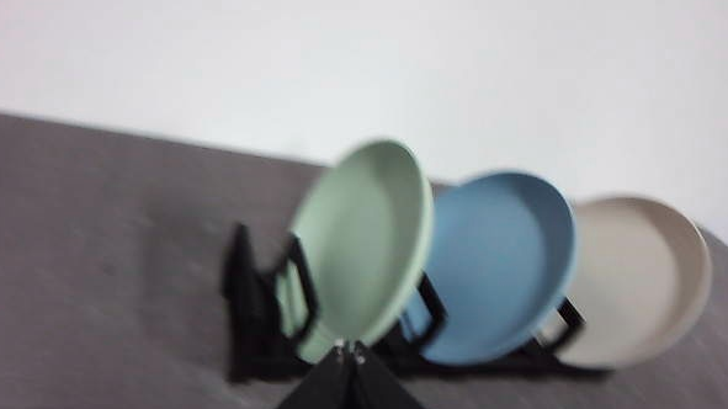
How far do the fingertips need to slide left or right to match up with the rack located at (x=255, y=322) (inches)?
2.7 inches to the left, approximately.
Forward distance along the approach axis, fingertips to the rack located at (x=255, y=322) (inches)?
10.0 inches.
In 3D, how far are the fingertips from the green plate located at (x=361, y=240) (inches)?
14.8 inches, roughly.
